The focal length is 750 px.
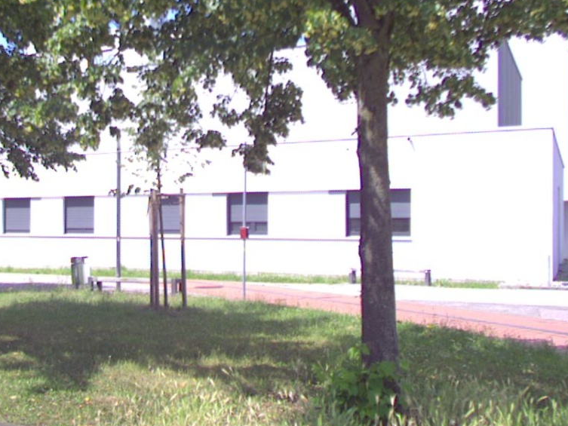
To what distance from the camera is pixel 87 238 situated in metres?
28.8

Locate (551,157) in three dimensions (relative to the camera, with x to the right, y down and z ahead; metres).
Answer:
(7.39, -1.53, 23.40)

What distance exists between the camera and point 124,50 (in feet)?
21.7

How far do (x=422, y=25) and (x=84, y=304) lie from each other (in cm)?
907

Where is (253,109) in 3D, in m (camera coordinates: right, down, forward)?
(-0.34, -1.05, 7.95)

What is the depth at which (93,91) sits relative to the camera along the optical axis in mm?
6339

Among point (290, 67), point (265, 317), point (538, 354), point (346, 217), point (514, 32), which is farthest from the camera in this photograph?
point (346, 217)

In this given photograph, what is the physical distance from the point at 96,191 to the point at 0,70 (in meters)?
21.4

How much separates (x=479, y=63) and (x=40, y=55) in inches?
188

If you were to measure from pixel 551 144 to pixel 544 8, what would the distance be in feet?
59.2

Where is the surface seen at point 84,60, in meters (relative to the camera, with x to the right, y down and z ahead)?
(-2.04, -1.52, 7.49)

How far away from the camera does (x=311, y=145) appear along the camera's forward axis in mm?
25743

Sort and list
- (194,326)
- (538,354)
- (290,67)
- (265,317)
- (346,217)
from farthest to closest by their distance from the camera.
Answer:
(346,217) > (265,317) > (194,326) > (538,354) > (290,67)

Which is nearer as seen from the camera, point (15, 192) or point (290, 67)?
point (290, 67)

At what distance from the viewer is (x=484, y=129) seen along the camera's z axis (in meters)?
26.0

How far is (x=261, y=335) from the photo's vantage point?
10.0m

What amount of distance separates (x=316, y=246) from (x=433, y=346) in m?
15.9

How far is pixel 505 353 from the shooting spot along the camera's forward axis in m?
8.84

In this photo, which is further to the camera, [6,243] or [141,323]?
[6,243]

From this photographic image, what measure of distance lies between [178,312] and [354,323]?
286cm

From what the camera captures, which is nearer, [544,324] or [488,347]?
[488,347]

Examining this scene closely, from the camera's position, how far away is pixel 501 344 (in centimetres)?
968

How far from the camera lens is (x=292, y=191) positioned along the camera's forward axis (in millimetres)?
25886
